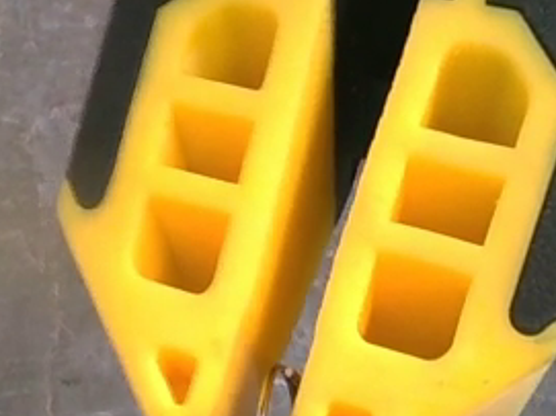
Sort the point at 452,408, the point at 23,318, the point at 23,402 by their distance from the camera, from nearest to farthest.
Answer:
the point at 452,408
the point at 23,402
the point at 23,318

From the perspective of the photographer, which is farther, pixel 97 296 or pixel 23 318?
pixel 23 318

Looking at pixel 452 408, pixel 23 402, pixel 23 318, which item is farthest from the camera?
pixel 23 318

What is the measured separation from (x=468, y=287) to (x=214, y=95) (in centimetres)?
3.6

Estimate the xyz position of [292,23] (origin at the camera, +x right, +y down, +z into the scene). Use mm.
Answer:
(2, -21, 96)

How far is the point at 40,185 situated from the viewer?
45.0 centimetres

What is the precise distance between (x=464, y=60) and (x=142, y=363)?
50 mm

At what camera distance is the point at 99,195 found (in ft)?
0.311

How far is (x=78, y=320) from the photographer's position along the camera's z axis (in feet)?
1.238

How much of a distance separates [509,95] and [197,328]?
0.043 meters

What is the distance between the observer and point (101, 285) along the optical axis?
9.2cm

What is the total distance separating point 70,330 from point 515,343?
317 millimetres

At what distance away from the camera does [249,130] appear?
95mm

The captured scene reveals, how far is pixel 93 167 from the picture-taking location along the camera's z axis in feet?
0.315

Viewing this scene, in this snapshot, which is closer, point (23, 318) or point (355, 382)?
point (355, 382)

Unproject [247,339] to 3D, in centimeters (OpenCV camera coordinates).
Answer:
(-0.3, 1.5, 9.0)

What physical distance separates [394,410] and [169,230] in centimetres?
3.4

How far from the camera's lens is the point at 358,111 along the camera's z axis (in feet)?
0.444

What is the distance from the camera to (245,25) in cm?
9.9

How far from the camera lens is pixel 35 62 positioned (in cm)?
54.9

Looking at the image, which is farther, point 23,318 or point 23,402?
point 23,318

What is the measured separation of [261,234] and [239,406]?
0.80 inches

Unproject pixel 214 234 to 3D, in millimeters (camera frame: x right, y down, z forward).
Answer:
(-7, 3, 95)
